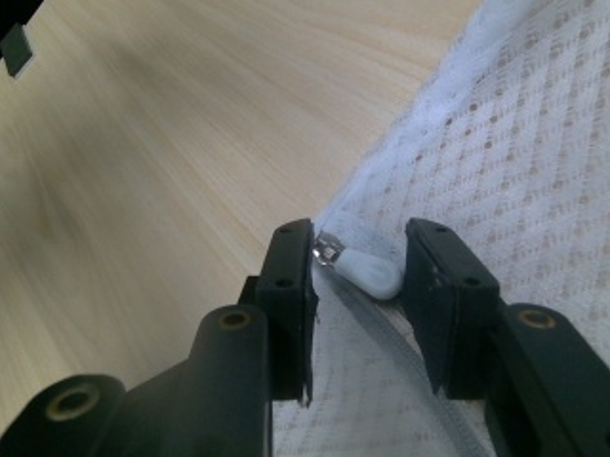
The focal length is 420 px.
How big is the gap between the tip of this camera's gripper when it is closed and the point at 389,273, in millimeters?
12

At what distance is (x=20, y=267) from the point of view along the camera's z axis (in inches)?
8.57

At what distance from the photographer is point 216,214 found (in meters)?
0.159

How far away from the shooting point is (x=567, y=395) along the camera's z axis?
49 mm

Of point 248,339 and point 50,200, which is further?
point 50,200

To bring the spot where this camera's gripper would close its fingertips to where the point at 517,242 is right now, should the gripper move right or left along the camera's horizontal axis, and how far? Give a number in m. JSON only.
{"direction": "right", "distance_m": 0.039}

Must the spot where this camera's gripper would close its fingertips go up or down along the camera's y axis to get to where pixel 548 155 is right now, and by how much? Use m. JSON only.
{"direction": "up", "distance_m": 0.025}

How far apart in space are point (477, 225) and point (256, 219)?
7.5cm

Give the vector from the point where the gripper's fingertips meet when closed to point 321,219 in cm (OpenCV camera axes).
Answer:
(-0.9, -0.9, 2.0)

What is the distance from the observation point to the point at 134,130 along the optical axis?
202 mm

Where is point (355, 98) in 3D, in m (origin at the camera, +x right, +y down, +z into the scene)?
(0.017, -0.045, 0.141)

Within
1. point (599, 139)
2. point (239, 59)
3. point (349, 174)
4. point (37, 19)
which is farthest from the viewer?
point (37, 19)

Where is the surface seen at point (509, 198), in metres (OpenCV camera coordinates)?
(0.053, -0.008, 0.104)

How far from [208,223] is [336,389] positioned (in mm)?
80

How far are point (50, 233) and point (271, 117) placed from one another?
0.443 ft

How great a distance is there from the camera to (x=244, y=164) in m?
0.159

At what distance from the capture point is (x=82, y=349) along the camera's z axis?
0.578ft

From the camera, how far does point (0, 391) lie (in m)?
0.196

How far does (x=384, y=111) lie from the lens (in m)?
0.134

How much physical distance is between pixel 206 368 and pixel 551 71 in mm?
108

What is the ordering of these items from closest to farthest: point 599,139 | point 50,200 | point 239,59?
1. point 599,139
2. point 239,59
3. point 50,200

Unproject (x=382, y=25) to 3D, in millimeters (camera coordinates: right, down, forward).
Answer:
(27, -71, 144)

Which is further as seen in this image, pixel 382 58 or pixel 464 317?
pixel 382 58

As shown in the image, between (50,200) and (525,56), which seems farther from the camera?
(50,200)

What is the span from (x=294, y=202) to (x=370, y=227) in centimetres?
3.2

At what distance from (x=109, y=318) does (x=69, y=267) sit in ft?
0.138

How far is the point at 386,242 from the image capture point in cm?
11.8
